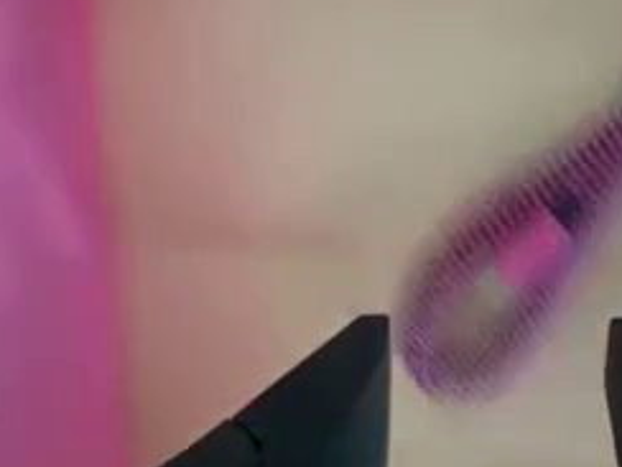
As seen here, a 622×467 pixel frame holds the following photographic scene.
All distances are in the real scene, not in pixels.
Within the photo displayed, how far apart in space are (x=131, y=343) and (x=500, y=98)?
12.2 cm

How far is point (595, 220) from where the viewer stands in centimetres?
16.7

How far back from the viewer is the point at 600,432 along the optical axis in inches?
6.93

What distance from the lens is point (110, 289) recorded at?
230 mm

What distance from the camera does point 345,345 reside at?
9.6 centimetres

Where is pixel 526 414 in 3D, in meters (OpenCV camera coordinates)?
(0.049, 0.041, 0.184)

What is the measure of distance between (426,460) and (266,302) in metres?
0.055

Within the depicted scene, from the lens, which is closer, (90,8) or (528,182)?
(528,182)

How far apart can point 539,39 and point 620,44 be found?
0.017 metres

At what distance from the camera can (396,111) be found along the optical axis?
0.188 meters

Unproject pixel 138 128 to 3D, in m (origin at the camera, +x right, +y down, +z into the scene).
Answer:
(-0.043, -0.027, 0.223)

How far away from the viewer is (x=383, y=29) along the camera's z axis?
0.610 ft

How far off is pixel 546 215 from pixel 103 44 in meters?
0.124

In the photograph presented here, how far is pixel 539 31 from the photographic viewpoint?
0.169m

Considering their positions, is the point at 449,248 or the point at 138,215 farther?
the point at 138,215

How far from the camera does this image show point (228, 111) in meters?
0.209

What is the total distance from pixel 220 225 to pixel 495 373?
3.09 inches

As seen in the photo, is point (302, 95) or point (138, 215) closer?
point (302, 95)

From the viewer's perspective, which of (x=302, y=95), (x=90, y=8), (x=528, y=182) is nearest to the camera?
(x=528, y=182)

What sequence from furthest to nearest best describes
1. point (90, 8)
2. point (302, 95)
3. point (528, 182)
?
point (90, 8) > point (302, 95) > point (528, 182)

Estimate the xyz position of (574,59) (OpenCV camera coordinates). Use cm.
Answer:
(5.5, -3.6, 16.7)

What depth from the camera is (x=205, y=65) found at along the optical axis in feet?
0.689

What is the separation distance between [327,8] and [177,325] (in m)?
0.092
